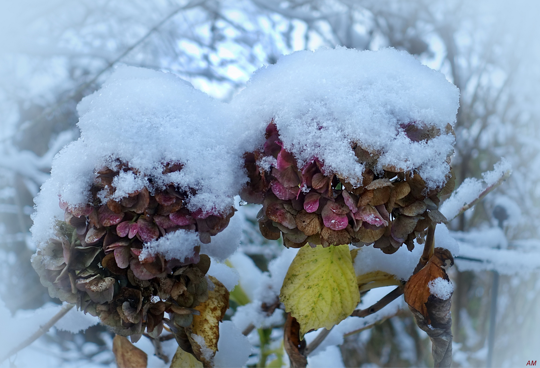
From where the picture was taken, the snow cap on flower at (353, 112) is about 259 mm away.
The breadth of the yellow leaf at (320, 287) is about 59 mm.
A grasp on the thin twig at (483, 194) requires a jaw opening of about 4 mm.
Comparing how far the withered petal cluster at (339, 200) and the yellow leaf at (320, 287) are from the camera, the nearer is the withered petal cluster.
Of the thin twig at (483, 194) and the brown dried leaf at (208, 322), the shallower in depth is the brown dried leaf.
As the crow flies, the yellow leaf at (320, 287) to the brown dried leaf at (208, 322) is 87 mm.
